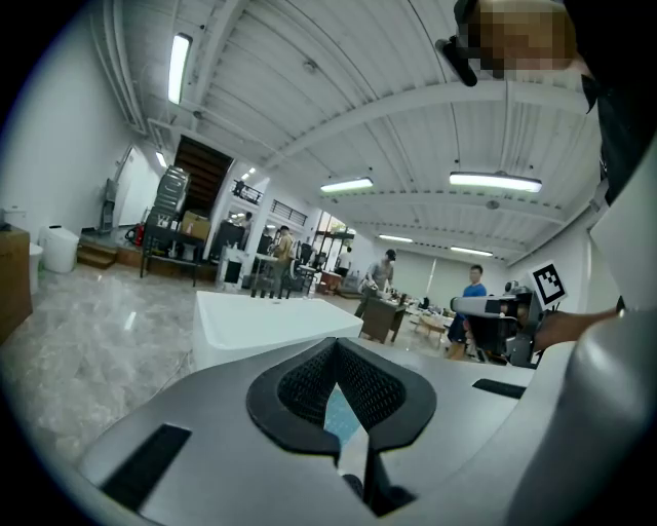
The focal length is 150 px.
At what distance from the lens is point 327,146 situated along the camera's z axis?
7.205 ft

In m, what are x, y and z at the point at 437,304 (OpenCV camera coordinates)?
(3.930, 1.581, 5.034)

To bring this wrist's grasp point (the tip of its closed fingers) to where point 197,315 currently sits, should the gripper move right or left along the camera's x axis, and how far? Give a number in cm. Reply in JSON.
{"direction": "left", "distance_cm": 89.5}

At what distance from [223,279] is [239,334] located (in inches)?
94.71

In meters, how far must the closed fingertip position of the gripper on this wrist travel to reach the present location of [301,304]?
1.63

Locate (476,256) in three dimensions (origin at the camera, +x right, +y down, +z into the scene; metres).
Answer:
(4.915, -0.202, 4.152)

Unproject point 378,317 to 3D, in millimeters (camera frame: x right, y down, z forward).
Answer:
(687, 833, 2193)

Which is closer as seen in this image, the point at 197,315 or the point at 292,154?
the point at 197,315

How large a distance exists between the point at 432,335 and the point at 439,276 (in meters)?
2.42

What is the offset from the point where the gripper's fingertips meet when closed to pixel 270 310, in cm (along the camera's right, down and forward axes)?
(-52.8, 35.7, 111.7)

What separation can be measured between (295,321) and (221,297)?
2.121ft

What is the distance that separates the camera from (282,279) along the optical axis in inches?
123.23

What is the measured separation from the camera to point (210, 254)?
2944 mm

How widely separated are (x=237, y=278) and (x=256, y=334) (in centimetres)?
246.0

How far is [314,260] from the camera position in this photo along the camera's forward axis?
18.050 ft

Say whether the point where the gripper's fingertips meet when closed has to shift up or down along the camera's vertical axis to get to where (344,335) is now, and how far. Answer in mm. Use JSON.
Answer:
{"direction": "down", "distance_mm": 634}

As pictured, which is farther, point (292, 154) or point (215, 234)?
point (215, 234)

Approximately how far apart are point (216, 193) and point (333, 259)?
14.276 ft

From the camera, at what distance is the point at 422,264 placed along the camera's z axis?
5.32 meters

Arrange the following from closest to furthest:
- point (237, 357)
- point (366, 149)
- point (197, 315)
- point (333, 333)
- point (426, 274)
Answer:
point (237, 357) < point (197, 315) < point (333, 333) < point (366, 149) < point (426, 274)

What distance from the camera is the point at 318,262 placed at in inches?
216.10

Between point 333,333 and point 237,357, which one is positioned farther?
point 333,333

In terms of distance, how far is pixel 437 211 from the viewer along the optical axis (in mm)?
3049

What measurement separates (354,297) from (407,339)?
3.12 m

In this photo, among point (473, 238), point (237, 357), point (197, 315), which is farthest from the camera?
point (473, 238)

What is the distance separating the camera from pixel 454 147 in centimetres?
138.0

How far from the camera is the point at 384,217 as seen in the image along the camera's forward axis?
176.51 inches
